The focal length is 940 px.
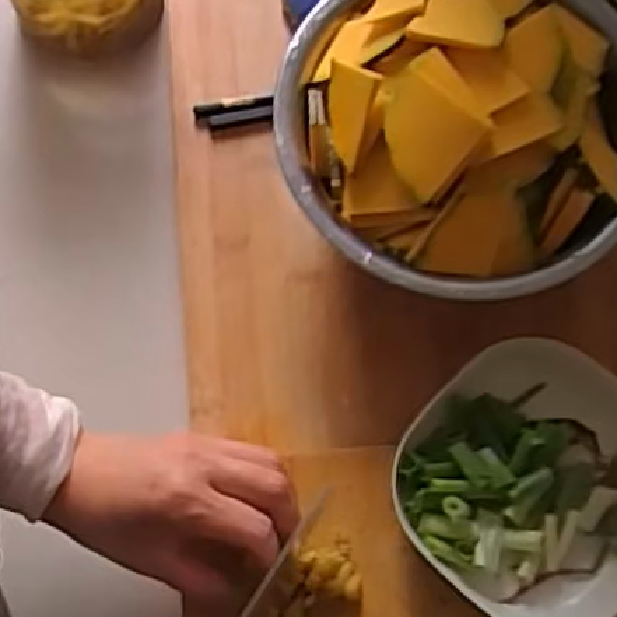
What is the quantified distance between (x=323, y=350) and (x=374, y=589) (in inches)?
5.77

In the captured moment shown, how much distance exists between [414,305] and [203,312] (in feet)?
0.43

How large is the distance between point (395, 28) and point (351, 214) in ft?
0.34

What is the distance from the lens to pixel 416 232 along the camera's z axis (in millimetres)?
518

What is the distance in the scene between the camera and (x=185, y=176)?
1.979 ft

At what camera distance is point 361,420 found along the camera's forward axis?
0.55 m

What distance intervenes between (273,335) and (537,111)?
204 millimetres

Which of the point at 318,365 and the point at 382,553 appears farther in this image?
the point at 318,365

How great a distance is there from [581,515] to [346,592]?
135mm

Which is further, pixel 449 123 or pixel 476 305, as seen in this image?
pixel 476 305

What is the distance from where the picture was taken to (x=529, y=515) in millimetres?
503

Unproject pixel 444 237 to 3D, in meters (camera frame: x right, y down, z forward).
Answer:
(0.072, -0.037, 0.501)

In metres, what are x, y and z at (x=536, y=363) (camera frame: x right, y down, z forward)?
(0.129, 0.031, 0.531)

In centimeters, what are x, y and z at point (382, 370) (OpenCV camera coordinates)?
(4.4, 3.7, 56.0)

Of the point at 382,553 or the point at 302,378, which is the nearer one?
the point at 382,553

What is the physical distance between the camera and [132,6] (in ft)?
2.00

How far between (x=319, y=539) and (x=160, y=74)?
374 millimetres

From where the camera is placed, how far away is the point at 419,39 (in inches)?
19.75

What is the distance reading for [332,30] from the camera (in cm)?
53.4

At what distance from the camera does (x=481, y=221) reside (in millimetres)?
497

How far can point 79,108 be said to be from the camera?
0.71 m
